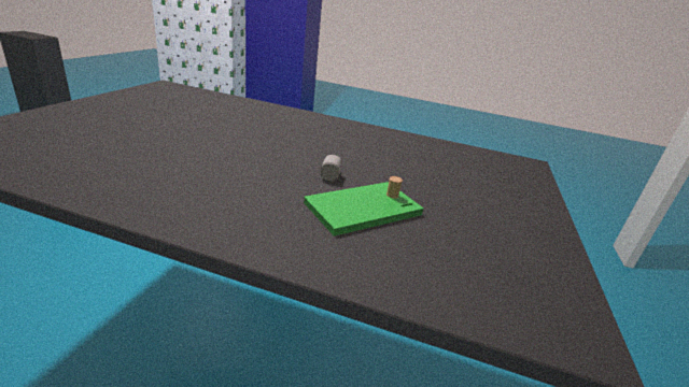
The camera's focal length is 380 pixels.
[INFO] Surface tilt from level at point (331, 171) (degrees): 90
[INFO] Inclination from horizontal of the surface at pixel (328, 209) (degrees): 0
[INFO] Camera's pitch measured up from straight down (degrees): 62
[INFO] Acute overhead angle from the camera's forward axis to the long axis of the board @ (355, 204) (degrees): 55
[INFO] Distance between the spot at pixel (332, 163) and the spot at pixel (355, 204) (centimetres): 12.3
